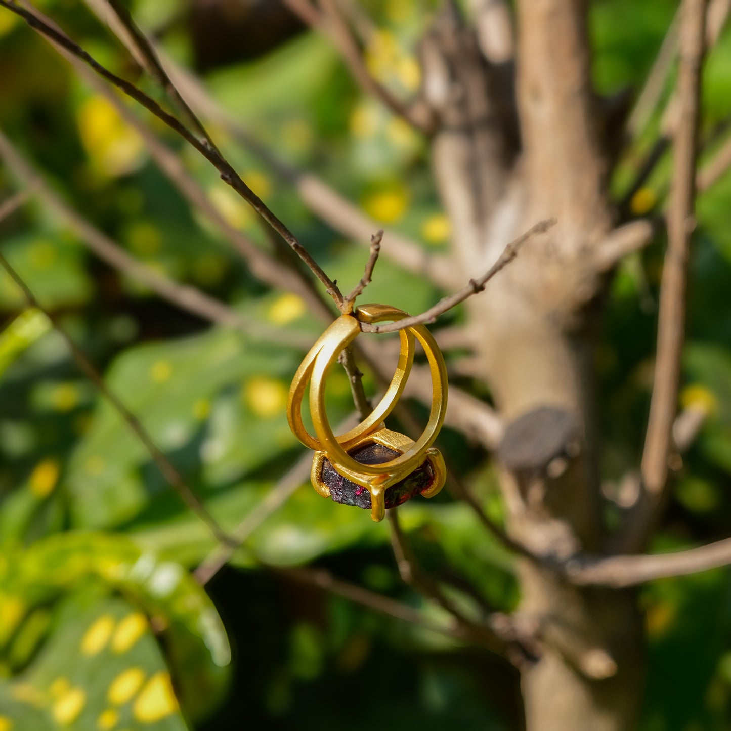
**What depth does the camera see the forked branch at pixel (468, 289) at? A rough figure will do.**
Around 149 millimetres.

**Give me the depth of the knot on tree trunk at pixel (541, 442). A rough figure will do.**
Around 219 millimetres.

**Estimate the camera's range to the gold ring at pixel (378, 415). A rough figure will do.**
Around 167 millimetres.

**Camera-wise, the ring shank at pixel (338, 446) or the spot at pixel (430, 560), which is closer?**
The ring shank at pixel (338, 446).

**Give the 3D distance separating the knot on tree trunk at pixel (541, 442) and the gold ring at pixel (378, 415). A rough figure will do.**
Around 60 millimetres.

